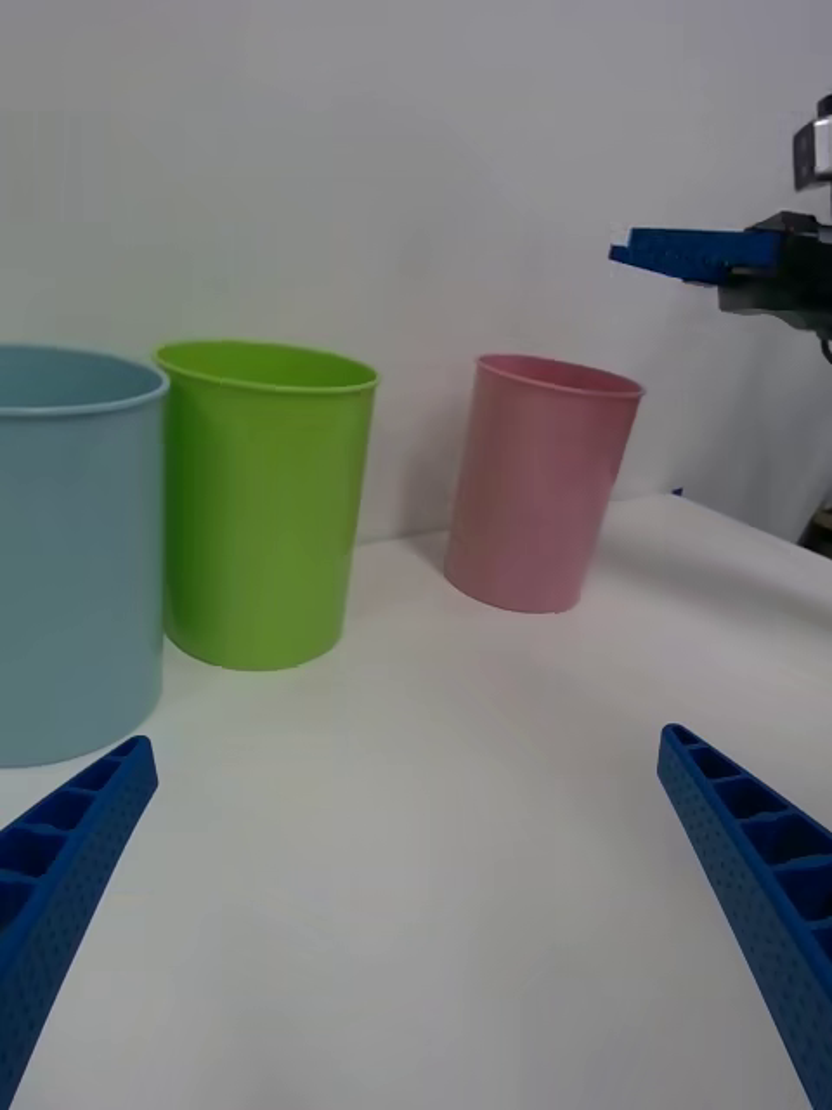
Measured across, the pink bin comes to 139 millimetres.
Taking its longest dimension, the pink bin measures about 250 millimetres.
